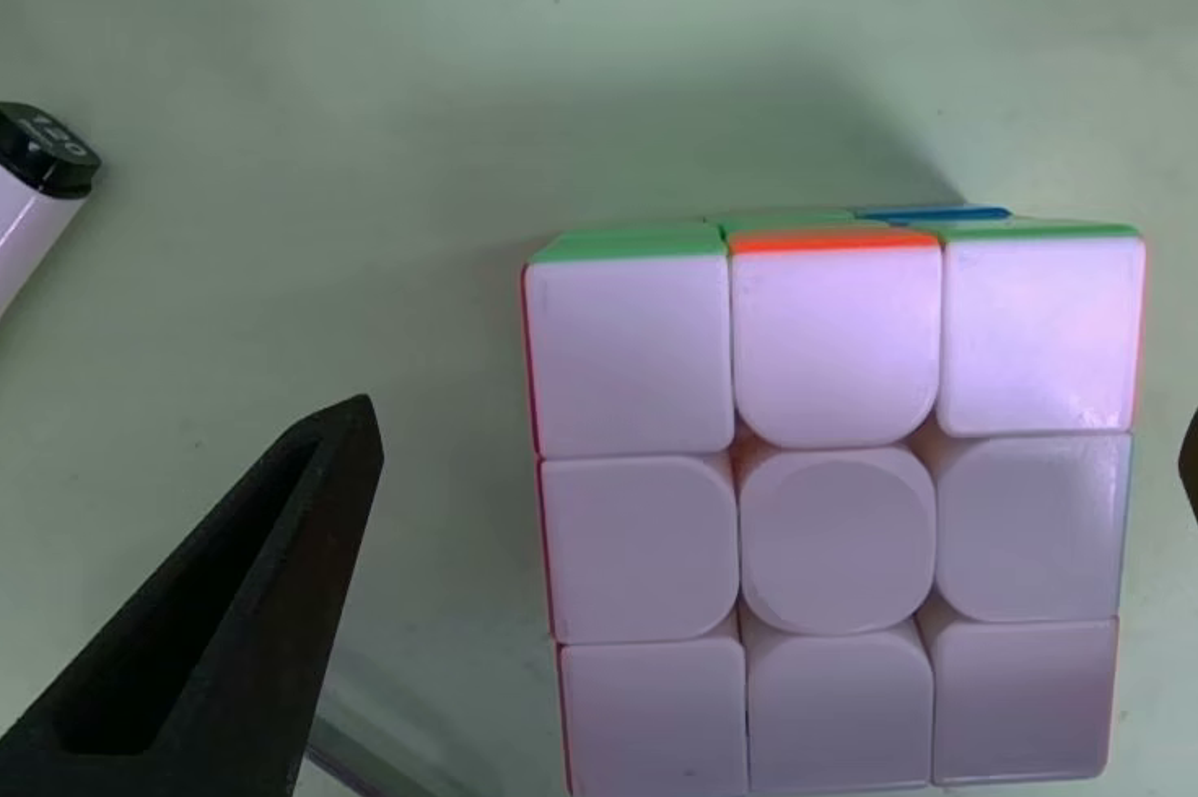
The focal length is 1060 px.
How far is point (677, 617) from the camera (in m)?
0.106
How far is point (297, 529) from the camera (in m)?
0.097
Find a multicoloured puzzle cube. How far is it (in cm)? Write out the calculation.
Location: (832, 376)
Endpoints: (542, 516), (1127, 483)
Size in the image = sqrt((1127 - 542)**2 + (516 - 483)**2) = 586 px
Real size ~ 5.7 cm
Distance = focal length * real size / size in the image = 1060 * 5.7 / 586 = 10.3 cm
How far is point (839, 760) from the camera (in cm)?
10.9
